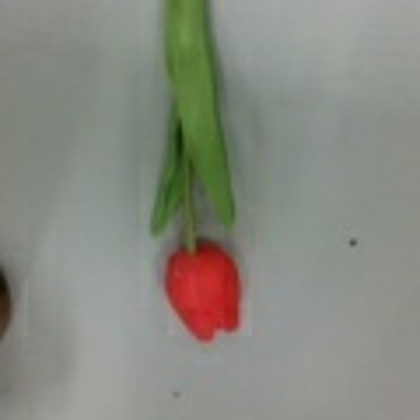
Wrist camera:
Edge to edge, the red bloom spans 31 mm.
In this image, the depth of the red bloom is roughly 228 mm.
